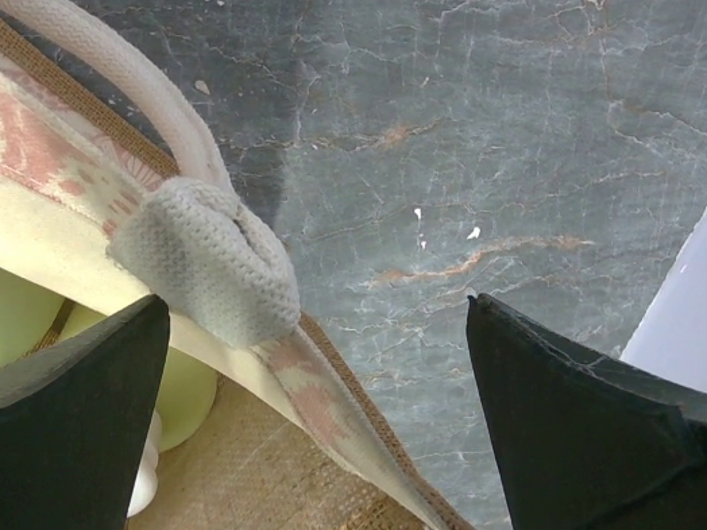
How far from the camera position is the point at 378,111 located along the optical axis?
0.326m

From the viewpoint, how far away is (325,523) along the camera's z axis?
0.525ft

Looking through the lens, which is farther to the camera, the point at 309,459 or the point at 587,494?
the point at 309,459

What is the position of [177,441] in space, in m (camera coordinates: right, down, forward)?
(-0.084, 0.085, 0.249)

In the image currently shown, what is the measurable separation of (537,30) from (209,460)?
30.9cm

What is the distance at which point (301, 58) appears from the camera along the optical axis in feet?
0.988

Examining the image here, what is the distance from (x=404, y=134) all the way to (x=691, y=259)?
0.910 feet

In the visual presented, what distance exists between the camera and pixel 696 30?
35.8cm

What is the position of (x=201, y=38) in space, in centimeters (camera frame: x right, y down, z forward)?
(-8.4, -12.5, 28.3)

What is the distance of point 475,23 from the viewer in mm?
318

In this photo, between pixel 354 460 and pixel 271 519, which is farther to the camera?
pixel 271 519

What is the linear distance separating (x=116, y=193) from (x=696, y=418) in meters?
0.128

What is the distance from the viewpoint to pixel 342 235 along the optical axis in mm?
354

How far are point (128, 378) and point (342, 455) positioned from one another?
64 millimetres

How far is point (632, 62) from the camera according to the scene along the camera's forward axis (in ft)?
1.167

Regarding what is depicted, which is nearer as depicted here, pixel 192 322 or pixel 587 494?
pixel 587 494

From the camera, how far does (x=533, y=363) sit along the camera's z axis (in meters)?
0.106
